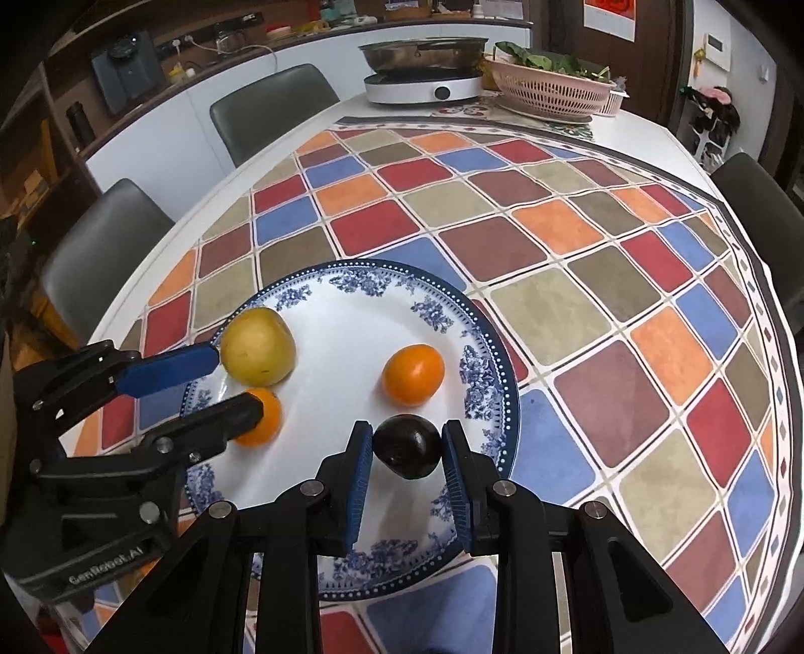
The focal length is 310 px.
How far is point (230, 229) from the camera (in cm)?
30.7
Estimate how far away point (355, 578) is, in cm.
11.8
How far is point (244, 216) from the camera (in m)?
0.318
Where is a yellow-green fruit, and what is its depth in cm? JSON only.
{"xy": [258, 348], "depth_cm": 15.8}
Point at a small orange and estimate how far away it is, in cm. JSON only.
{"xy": [414, 371], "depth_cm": 15.5}
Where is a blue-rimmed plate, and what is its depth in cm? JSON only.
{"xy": [350, 314], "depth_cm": 20.7}
